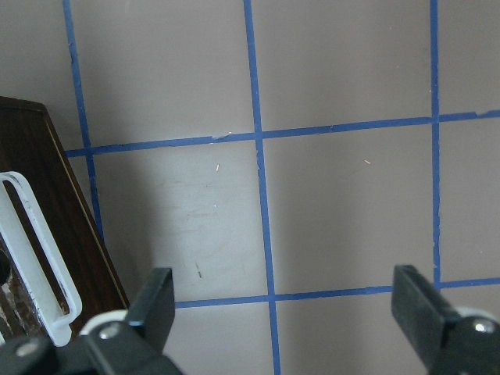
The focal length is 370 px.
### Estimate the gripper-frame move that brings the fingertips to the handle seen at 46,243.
Left by 21.8 centimeters, down by 5.5 centimeters and forward by 18.0 centimeters

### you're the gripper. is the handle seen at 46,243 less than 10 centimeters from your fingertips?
No

